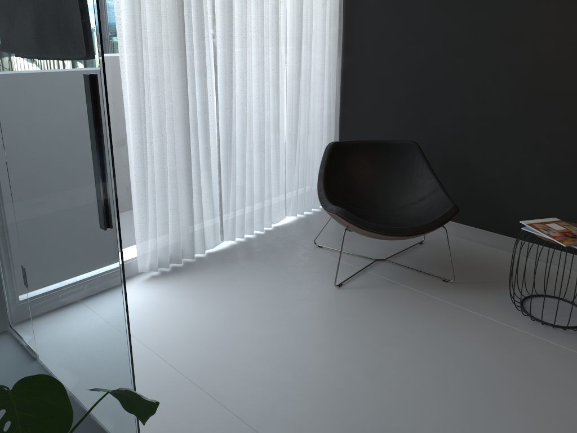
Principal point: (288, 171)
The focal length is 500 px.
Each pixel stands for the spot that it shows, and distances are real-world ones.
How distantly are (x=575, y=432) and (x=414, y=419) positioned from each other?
57 cm

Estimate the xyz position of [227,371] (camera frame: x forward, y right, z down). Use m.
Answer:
(2.09, -0.26, 0.84)

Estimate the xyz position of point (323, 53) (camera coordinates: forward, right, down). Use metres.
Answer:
(3.60, 0.25, -0.86)

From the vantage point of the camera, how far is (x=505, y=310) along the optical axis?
256 centimetres

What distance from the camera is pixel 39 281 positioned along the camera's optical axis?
1266 mm

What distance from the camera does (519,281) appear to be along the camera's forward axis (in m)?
2.85

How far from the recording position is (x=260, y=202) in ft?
11.3

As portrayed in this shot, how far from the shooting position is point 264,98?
324cm

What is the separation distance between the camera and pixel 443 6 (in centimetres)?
320

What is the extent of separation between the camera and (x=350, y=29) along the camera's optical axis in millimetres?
3713

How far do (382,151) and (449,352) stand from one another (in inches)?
55.1

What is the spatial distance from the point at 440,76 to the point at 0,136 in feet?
9.17

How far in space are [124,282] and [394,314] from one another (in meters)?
1.53

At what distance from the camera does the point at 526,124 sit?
300cm

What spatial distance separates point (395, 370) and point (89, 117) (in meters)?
1.60

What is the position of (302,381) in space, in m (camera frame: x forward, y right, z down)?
(2.04, 0.06, 0.86)

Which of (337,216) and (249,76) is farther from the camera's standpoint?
(249,76)

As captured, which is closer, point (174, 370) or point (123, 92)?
point (174, 370)

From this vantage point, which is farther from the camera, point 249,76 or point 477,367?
point 249,76

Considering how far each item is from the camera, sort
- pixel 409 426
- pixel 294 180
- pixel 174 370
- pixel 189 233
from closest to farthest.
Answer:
pixel 409 426 → pixel 174 370 → pixel 189 233 → pixel 294 180

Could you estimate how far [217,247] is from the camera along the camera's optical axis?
10.7 feet

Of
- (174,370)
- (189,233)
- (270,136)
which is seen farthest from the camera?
(270,136)

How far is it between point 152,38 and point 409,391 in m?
2.09
